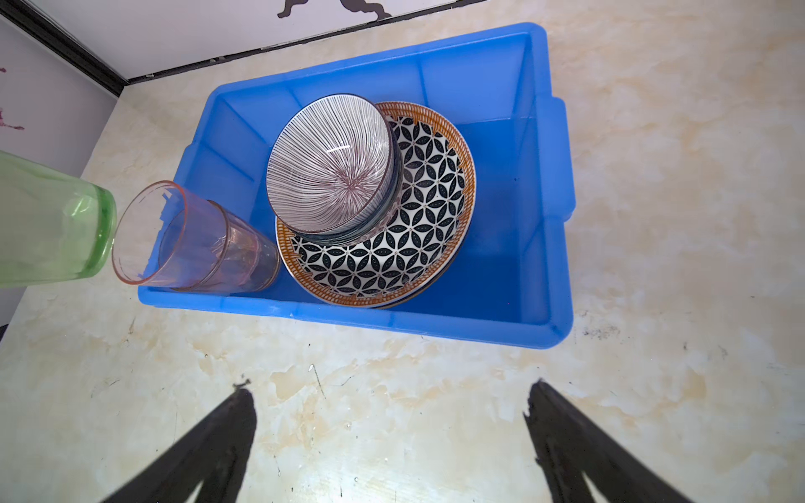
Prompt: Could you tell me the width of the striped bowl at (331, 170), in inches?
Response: Approximately 4.7 in.

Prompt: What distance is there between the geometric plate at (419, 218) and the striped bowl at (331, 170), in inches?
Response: Approximately 3.7 in.

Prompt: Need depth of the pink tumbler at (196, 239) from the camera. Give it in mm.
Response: 231 mm from the camera.

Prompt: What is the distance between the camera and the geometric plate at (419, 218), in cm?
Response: Roughly 27.9 cm from the viewpoint.

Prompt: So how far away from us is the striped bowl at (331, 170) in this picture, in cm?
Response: 27.1 cm or so.

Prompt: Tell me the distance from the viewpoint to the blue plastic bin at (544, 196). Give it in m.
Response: The blue plastic bin at (544, 196) sits about 0.187 m away.

